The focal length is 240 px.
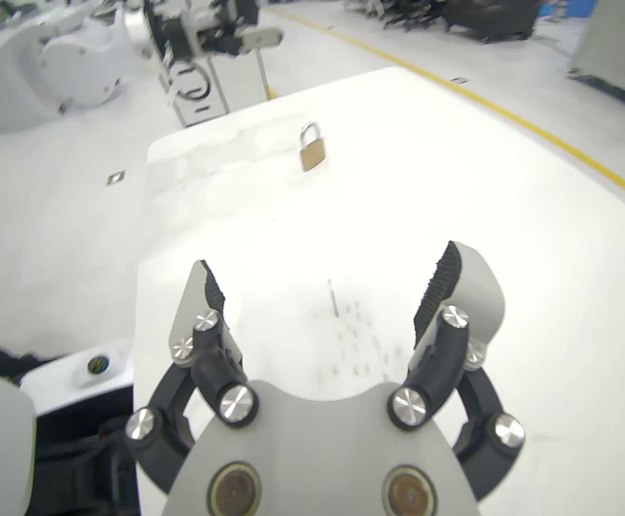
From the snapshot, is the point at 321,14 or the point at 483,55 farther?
the point at 321,14

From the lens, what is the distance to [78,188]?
5.632 feet

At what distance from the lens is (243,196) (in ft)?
1.125

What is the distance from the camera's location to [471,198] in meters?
0.284

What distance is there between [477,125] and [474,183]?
0.159 m

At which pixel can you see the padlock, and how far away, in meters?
(312, 148), 0.344 meters

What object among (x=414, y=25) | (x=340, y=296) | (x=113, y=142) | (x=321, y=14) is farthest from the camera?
(x=321, y=14)

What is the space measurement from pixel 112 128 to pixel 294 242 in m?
3.214

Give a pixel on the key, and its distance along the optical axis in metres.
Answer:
[333,298], 0.229 metres

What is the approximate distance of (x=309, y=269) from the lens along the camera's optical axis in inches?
9.97

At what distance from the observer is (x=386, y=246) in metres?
0.257

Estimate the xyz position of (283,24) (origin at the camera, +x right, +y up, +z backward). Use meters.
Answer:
(-0.539, 3.833, -3.764)

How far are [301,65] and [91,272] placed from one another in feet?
9.348

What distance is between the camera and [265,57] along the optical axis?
2.847m

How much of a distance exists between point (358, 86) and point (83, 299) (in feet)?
5.111

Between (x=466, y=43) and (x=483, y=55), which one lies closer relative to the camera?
(x=483, y=55)

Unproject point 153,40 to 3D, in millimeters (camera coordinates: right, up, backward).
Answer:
(-191, 243, -247)

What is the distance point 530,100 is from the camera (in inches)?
67.00

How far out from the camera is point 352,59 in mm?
2558
